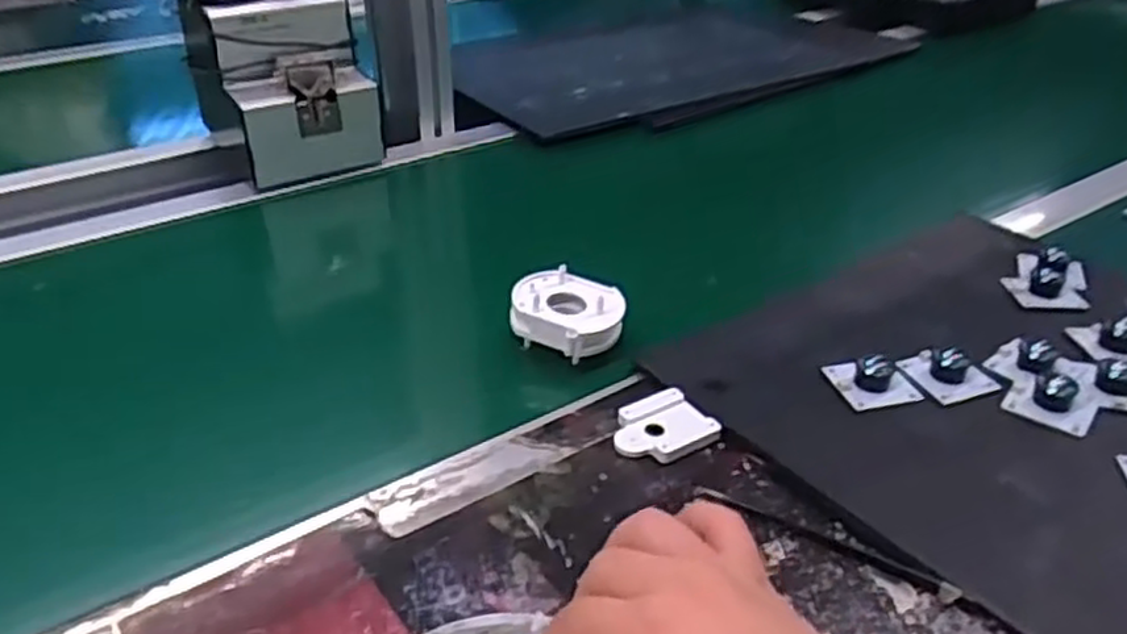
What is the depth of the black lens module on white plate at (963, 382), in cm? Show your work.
Endpoints: (896, 362), (1001, 388)
Real size ≈ 6.5 cm
Size in pixels = √((1001 - 896)² + (388 - 362)²) = 108 px
Focal length ≈ 890 px
Distance from the camera = focal length × real size / size in pixels = 890 × 6.5 / 108 = 53.6 cm
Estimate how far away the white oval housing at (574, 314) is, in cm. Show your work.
Endpoints: (508, 314), (626, 314)
Real size ≈ 7.6 cm
Size in pixels = 626 - 508 = 118 px
Distance from the camera = focal length × real size / size in pixels = 890 × 7.6 / 118 = 57.3 cm
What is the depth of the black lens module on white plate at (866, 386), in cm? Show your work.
Endpoints: (820, 369), (923, 398)
Real size ≈ 6.4 cm
Size in pixels = √((923 - 820)² + (398 - 369)²) = 107 px
Distance from the camera = focal length × real size / size in pixels = 890 × 6.4 / 107 = 53.2 cm
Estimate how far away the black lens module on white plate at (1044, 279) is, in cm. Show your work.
Endpoints: (999, 280), (1087, 280)
Real size ≈ 6.3 cm
Size in pixels = 1087 - 999 = 88 px
Distance from the camera = focal length × real size / size in pixels = 890 × 6.3 / 88 = 63.7 cm
